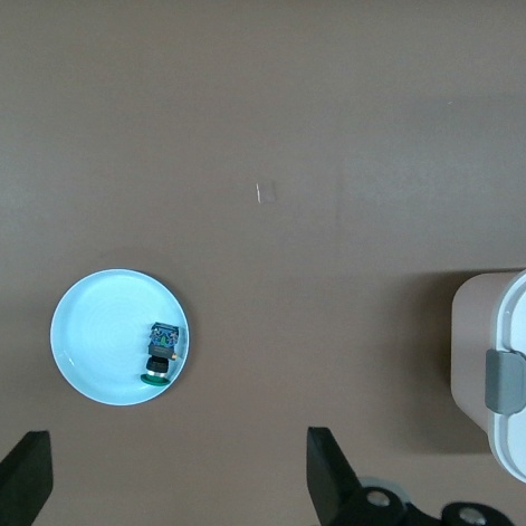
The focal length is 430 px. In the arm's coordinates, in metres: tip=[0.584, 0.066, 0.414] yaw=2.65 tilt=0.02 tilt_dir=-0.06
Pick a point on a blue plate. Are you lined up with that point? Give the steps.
Blue plate: at (107, 313)
Spot straight below the gripper: (208, 288)
Error right in the picture ≈ -0.137 m
Error up in the picture ≈ -0.032 m
Picture right, in the arm's axes = (cos(yaw), sin(yaw)) = (cos(2.65), sin(2.65)) = (-0.882, 0.472)
Picture up, in the arm's axes = (-sin(yaw), cos(yaw)) = (-0.472, -0.882)
Move = error right × picture right + error up × picture up = -0.137 × (-0.882, 0.472) + (-0.032) × (-0.472, -0.882) = (0.136, -0.036) m
New position = tip + move = (0.584, 0.066) + (0.136, -0.036) = (0.720, 0.030) m
Length of the move = √(0.136² + (-0.036)²) = 0.141 m
Lined up (within 0.02 m)? 0.141 ≥ 0.02, so no
